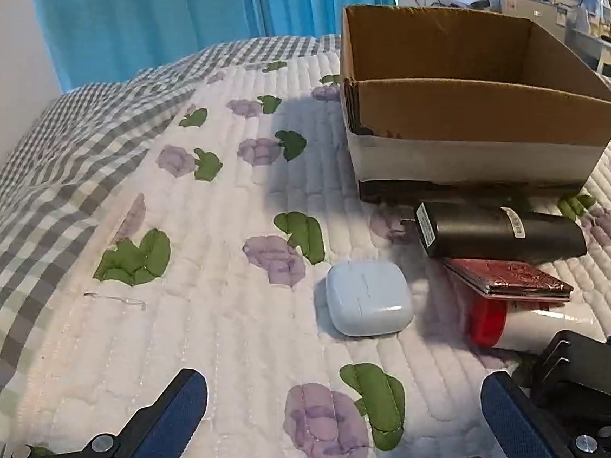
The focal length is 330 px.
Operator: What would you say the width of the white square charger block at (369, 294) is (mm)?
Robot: 48 mm
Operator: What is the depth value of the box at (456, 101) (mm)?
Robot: 174 mm
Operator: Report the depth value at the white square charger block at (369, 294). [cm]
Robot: 18.7 cm
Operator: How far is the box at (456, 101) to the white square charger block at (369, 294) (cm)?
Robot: 12.9 cm
